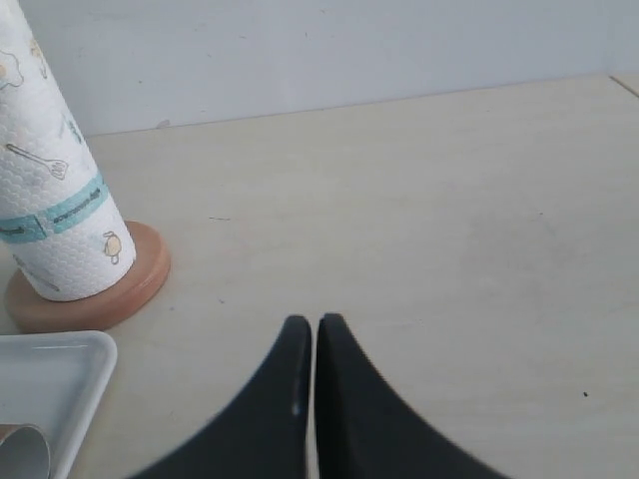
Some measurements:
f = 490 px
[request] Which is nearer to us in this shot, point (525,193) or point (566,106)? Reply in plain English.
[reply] The closer one is point (525,193).
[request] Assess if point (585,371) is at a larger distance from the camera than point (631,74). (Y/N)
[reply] N
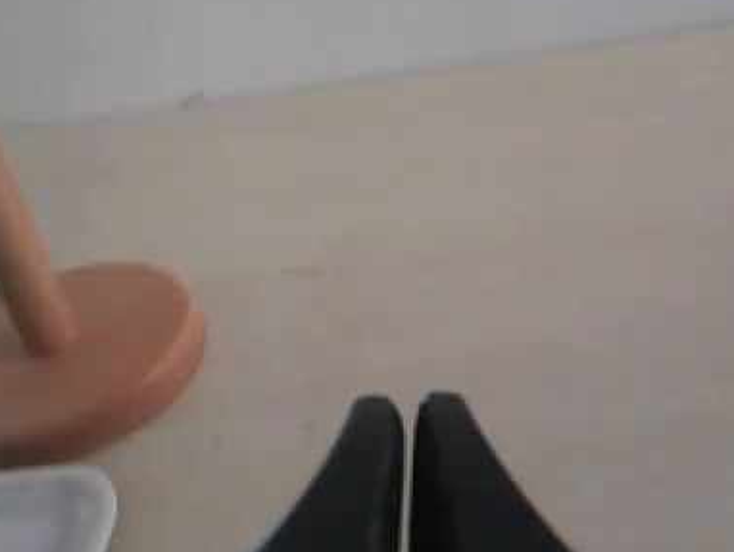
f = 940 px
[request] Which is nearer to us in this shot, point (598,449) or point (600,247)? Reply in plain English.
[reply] The closer one is point (598,449).
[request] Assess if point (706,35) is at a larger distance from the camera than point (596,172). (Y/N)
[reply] Y
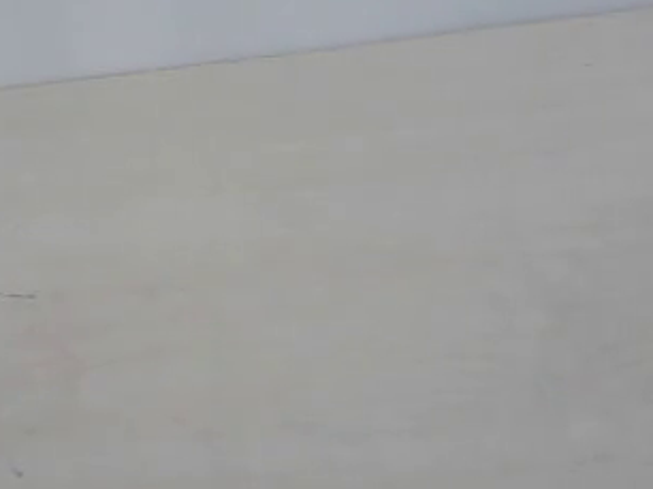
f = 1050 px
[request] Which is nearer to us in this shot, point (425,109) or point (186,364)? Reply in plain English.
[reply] The closer one is point (186,364).
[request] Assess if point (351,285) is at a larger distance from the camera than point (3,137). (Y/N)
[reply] N
